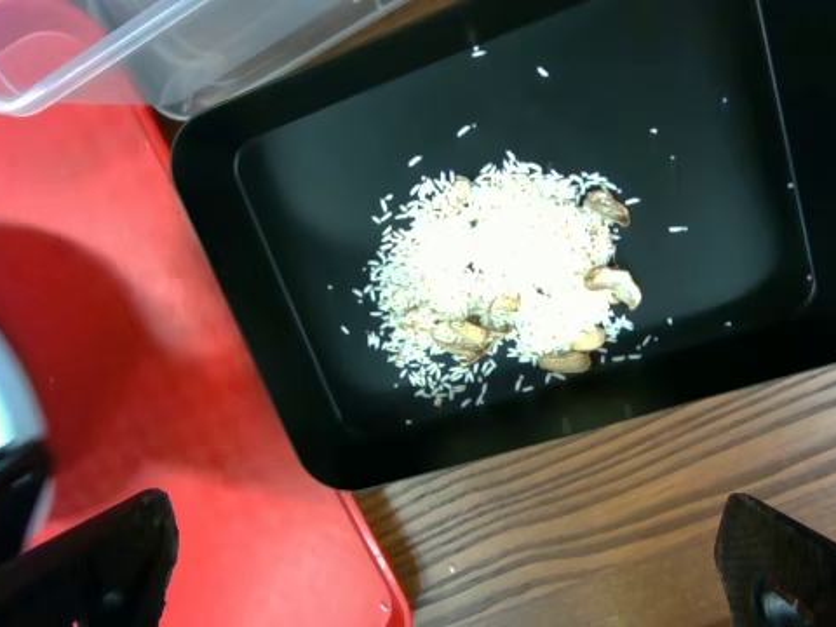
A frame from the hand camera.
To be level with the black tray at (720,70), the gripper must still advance 0.195 metres.
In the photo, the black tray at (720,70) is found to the right of the gripper.
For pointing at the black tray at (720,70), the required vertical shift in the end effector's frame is up.
